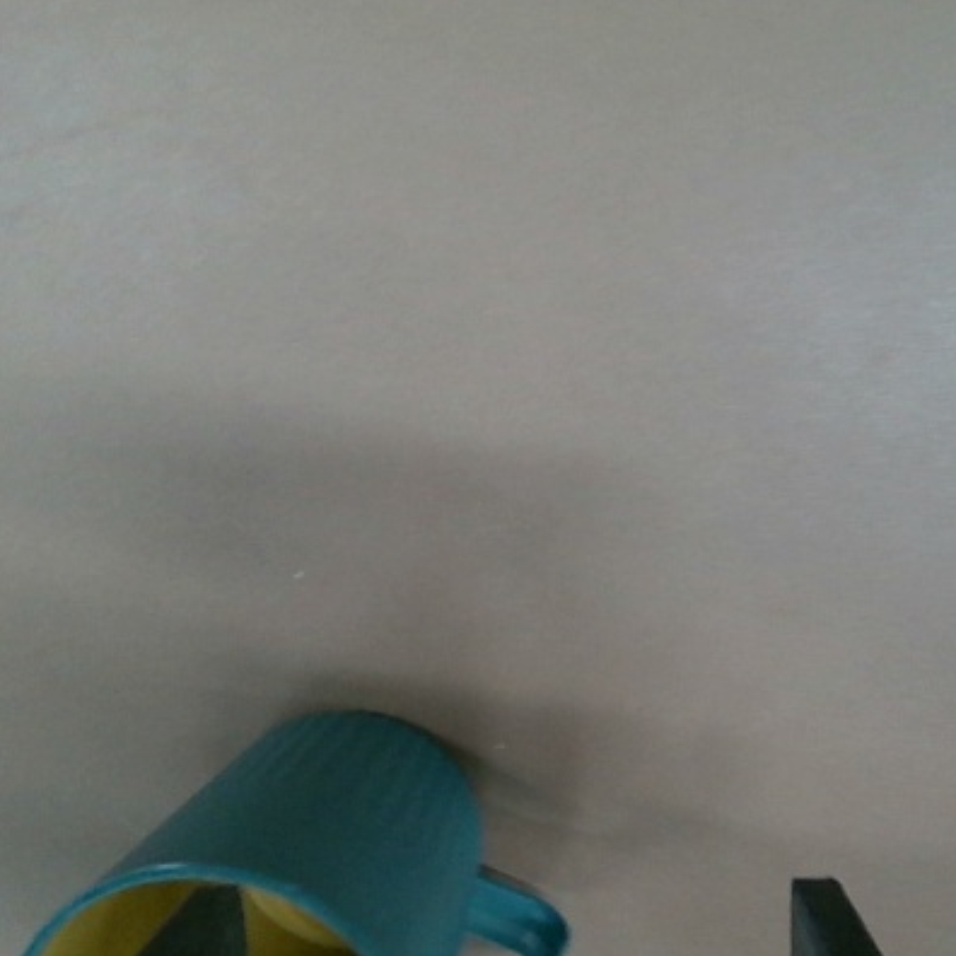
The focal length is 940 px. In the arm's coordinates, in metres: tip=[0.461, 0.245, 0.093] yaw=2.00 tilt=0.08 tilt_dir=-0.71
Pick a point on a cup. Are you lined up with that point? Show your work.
Cup: at (346, 831)
Where the gripper would land: (565, 719)
Offset right in the picture ≈ -0.041 m
Offset up in the picture ≈ -0.004 m
Picture right, in the arm's axes = (cos(yaw), sin(yaw)) = (cos(2.00), sin(2.00)) = (-0.416, 0.909)
Picture up, in the arm's axes = (-sin(yaw), cos(yaw)) = (-0.909, -0.416)
Move = offset right * picture right + offset up * picture up = -0.041 * (-0.416, 0.909) + (-0.004) * (-0.909, -0.416) = (0.021, -0.036) m
Target = tip + move = (0.461, 0.245) + (0.021, -0.036) = (0.482, 0.209) m
Distance to move = sqrt(0.021^2 + (-0.036)^2) = 0.042 m
Lined up (within 0.02 m)? 0.042 >= 0.02, so no
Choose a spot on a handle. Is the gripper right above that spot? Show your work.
Handle: at (522, 935)
Where the gripper would land: (565, 719)
Offset right in the picture ≈ -0.012 m
Offset up in the picture ≈ -0.060 m
Picture right, in the arm's axes = (cos(yaw), sin(yaw)) = (cos(2.00), sin(2.00)) = (-0.416, 0.909)
Picture up, in the arm's axes = (-sin(yaw), cos(yaw)) = (-0.909, -0.416)
Move = offset right * picture right + offset up * picture up = -0.012 * (-0.416, 0.909) + (-0.060) * (-0.909, -0.416) = (0.060, 0.014) m
Target = tip + move = (0.461, 0.245) + (0.060, 0.014) = (0.521, 0.259) m
Distance to move = sqrt(0.060^2 + 0.014^2) = 0.062 m
Lined up (within 0.02 m)? 0.062 >= 0.02, so no
